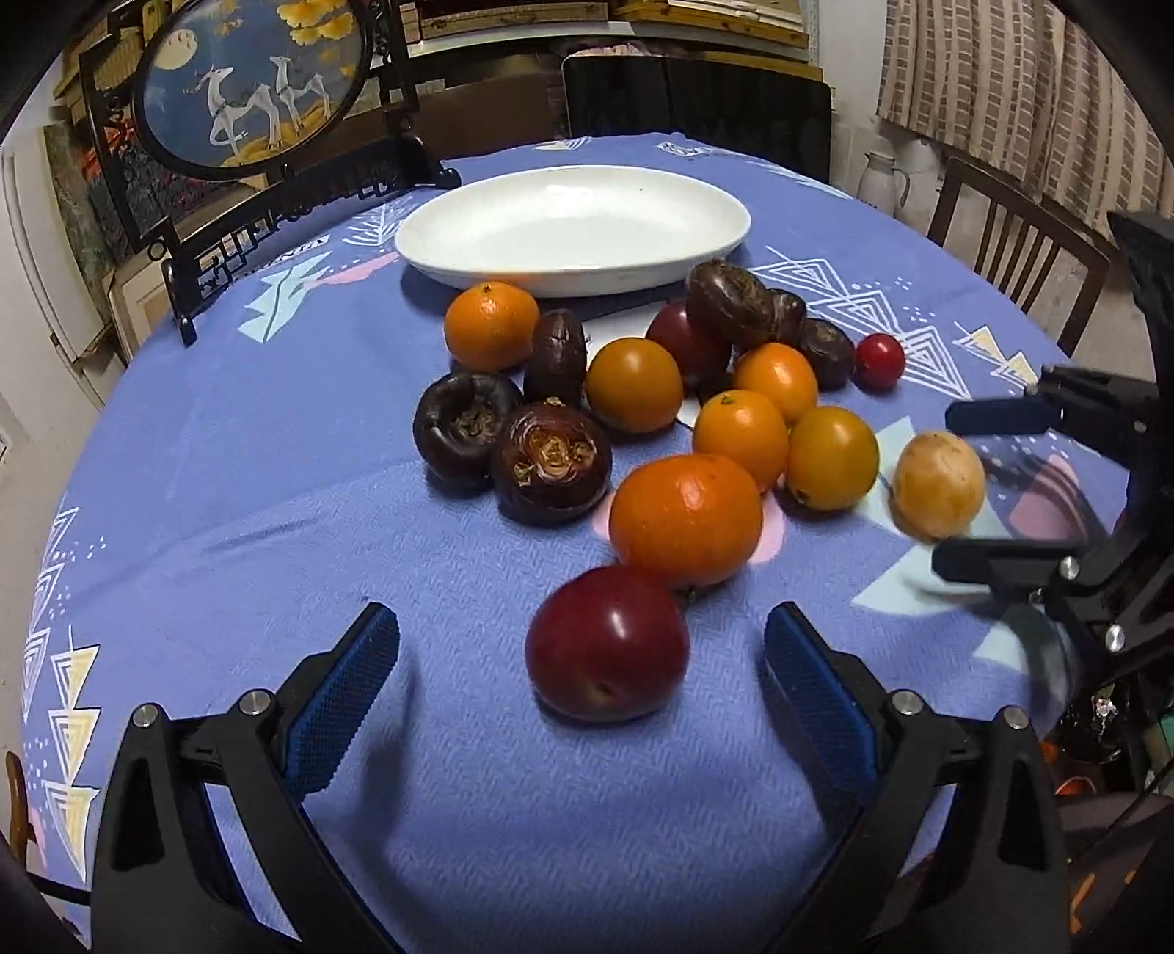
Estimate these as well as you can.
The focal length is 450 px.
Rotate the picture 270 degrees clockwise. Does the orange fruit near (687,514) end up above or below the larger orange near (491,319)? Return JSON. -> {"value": "above"}
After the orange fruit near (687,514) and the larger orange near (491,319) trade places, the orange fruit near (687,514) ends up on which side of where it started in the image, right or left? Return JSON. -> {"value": "left"}
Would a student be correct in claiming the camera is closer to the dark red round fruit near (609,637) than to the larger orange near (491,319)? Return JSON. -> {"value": "yes"}
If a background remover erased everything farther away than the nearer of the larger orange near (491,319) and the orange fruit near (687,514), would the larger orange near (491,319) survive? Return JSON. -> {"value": "no"}
